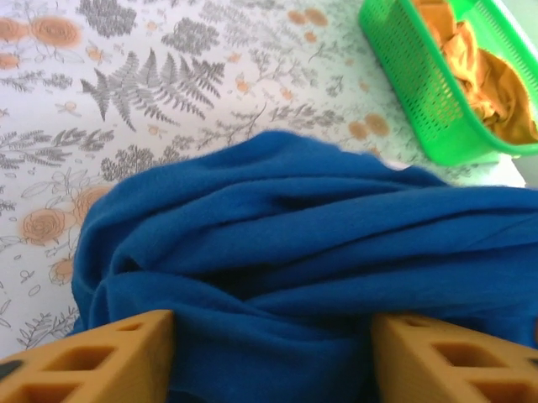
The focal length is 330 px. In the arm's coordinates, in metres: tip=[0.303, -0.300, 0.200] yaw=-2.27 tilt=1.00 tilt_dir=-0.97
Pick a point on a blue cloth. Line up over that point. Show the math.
Blue cloth: pixel (273, 239)
Where the gripper would land: (272, 324)
Offset right in the image ≈ -0.007 m
Offset up in the image ≈ 0.018 m
Image right, in the arm's axes = (cos(yaw), sin(yaw)) = (cos(-2.27), sin(-2.27)) = (-0.644, -0.765)
Image up, in the arm's axes = (-sin(yaw), cos(yaw)) = (0.765, -0.644)
Move = offset right · image right + offset up · image up = -0.007 · (-0.644, -0.765) + 0.018 · (0.765, -0.644) = (0.018, -0.006) m
Goal = tip + move = (0.303, -0.300) + (0.018, -0.006) = (0.321, -0.306) m
Distance to move = √(0.018² + (-0.006)²) = 0.019 m
Lined up already (within 0.02 m)? 0.019 < 0.02, so yes
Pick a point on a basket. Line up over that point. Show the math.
Basket: pixel (452, 136)
Where the gripper would land: (272, 324)
Offset right in the image ≈ 0.300 m
Offset up in the image ≈ 0.255 m
Image right, in the arm's axes = (cos(yaw), sin(yaw)) = (cos(-2.27), sin(-2.27)) = (-0.644, -0.765)
Image up, in the arm's axes = (-sin(yaw), cos(yaw)) = (0.765, -0.644)
Move = offset right · image right + offset up · image up = 0.300 · (-0.644, -0.765) + 0.255 · (0.765, -0.644) = (0.002, -0.394) m
Goal = tip + move = (0.303, -0.300) + (0.002, -0.394) = (0.305, -0.694) m
Distance to move = √(0.002² + (-0.394)²) = 0.394 m
Lined up already (within 0.02 m)? 0.394 ≥ 0.02, so no
